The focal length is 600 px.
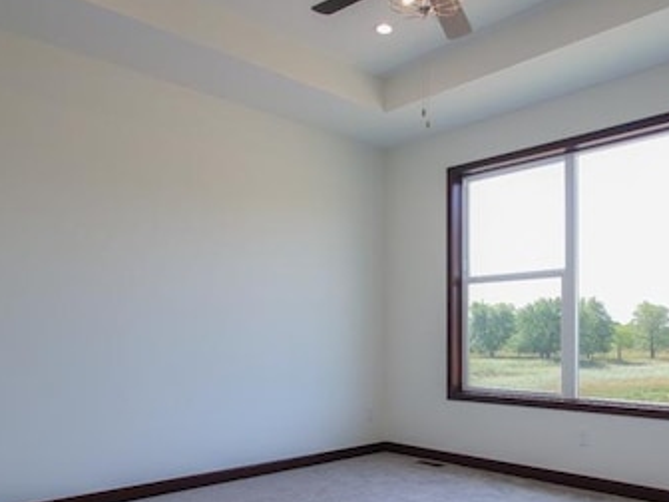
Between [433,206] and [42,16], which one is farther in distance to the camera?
[433,206]

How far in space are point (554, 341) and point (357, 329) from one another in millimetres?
1788

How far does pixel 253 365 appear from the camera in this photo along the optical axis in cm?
473

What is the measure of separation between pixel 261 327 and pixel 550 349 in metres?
2.26

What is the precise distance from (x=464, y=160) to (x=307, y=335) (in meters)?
1.99

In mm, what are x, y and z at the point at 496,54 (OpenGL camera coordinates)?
(1096, 1290, -4066)

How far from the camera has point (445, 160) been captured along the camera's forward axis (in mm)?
5286

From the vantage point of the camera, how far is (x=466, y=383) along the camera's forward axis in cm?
501

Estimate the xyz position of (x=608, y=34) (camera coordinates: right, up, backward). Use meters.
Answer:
(1.60, 1.25, -3.49)

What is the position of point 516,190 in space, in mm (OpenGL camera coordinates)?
(1508, 489, -4880)

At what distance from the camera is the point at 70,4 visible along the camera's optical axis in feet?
11.6

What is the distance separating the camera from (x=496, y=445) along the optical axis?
456cm

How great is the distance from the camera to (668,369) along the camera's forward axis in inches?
146

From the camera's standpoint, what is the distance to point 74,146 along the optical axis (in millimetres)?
4087

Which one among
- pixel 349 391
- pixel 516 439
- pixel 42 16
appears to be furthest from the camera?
pixel 349 391

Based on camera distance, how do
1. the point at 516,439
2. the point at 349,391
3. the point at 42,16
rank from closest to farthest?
the point at 42,16 < the point at 516,439 < the point at 349,391

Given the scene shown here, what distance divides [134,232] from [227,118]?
1154 mm

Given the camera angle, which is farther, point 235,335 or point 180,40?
point 235,335

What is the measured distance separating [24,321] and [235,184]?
175 centimetres

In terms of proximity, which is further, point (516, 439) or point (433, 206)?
point (433, 206)

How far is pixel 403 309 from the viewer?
18.1ft

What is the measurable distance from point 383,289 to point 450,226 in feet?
3.13

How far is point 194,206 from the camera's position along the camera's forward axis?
456 centimetres
